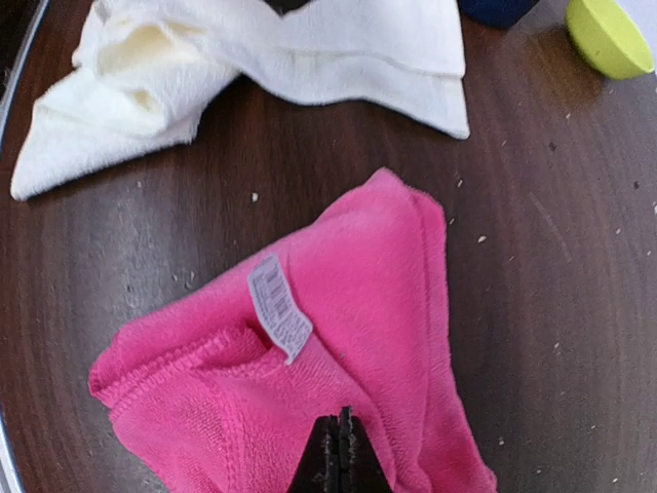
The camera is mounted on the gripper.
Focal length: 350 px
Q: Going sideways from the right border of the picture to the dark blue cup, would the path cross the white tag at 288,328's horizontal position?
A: no
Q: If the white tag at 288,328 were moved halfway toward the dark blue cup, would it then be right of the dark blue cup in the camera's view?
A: no
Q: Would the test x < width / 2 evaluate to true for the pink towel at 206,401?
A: yes
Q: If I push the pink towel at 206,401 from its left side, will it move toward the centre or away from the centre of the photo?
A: toward the centre
